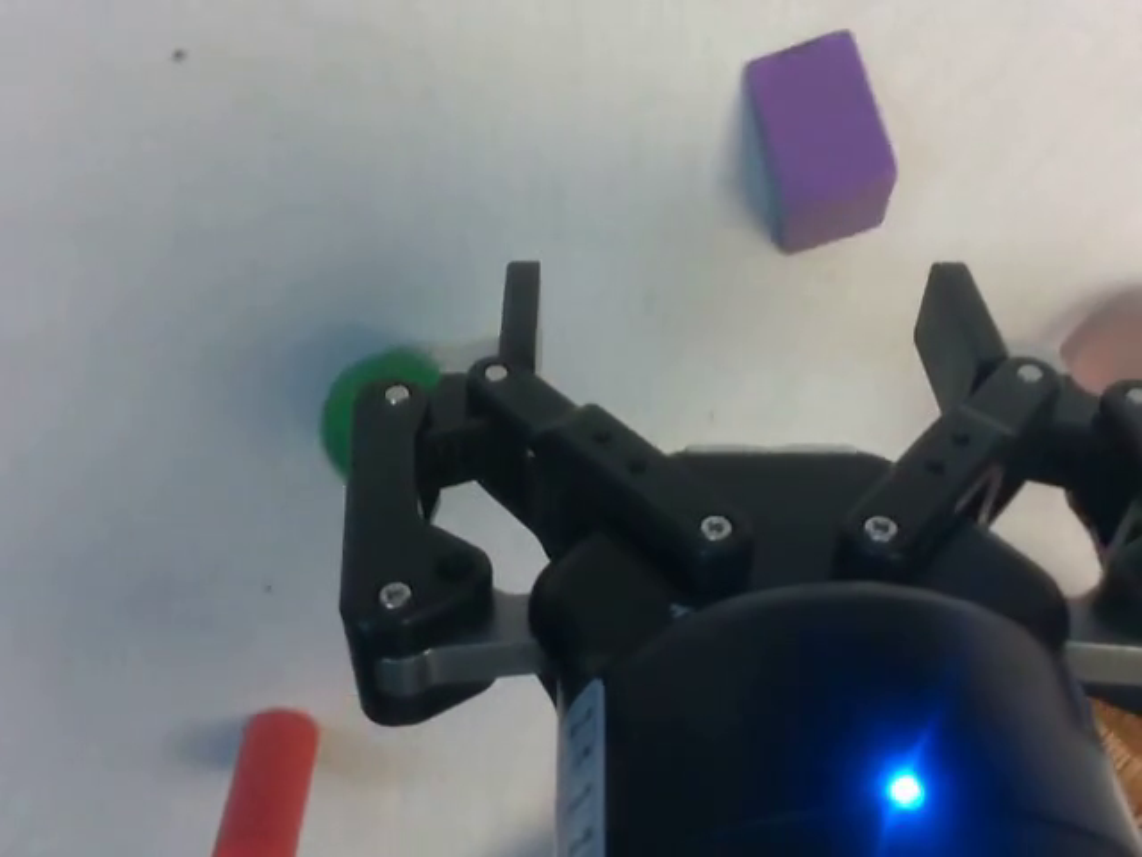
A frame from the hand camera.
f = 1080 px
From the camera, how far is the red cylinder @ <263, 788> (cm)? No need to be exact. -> Depth: 40 cm.
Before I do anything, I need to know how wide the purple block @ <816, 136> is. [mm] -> I'd say 29 mm.
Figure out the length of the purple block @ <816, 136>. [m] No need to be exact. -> It comes to about 0.05 m.
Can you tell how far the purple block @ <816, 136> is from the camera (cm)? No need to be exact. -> 28 cm from the camera.
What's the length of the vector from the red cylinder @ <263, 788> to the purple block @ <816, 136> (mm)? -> Straight line: 294 mm.
